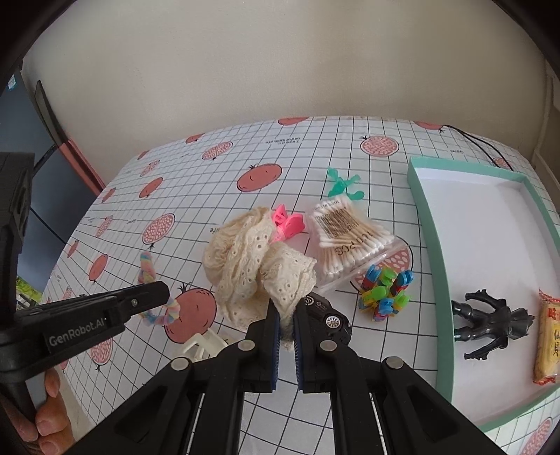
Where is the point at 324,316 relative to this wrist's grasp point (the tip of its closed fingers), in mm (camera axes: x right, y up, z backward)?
(27, -12, -11)

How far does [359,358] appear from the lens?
0.069m

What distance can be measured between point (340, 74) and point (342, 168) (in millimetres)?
278

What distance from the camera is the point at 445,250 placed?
17.1 centimetres

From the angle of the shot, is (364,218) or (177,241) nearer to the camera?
(364,218)

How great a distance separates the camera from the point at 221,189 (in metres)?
0.322

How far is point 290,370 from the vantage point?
15.4 cm

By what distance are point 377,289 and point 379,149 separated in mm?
248

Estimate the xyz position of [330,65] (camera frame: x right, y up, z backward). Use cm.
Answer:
(10.0, 39.1, -33.4)

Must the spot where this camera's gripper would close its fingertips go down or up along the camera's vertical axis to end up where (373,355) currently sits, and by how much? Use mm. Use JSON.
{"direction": "down", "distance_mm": 49}

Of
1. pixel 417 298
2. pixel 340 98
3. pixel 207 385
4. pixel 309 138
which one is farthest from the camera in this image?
pixel 340 98

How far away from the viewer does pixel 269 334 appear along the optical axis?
8.6cm

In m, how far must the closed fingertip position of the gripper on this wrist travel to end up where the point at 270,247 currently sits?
0.037

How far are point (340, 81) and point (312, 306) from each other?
47.0 centimetres

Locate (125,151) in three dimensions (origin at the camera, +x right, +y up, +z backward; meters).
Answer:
(-0.774, 0.469, -0.767)

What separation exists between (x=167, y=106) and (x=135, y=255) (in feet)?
1.807

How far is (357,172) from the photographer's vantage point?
267 millimetres

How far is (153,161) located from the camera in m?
0.526

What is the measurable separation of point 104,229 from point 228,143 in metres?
0.367

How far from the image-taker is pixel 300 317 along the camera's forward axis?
0.100m

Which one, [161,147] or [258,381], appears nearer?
[258,381]

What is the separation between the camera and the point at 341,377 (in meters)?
0.060

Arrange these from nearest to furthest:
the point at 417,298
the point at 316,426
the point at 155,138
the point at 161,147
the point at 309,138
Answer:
the point at 316,426
the point at 417,298
the point at 309,138
the point at 161,147
the point at 155,138

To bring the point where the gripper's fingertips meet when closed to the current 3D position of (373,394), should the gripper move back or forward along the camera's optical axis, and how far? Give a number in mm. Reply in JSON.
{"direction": "back", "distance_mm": 67}

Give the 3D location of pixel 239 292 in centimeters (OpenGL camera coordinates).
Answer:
(-2.7, -2.8, -12.8)

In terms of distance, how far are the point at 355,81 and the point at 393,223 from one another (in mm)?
366

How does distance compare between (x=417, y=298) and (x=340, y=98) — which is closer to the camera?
(x=417, y=298)
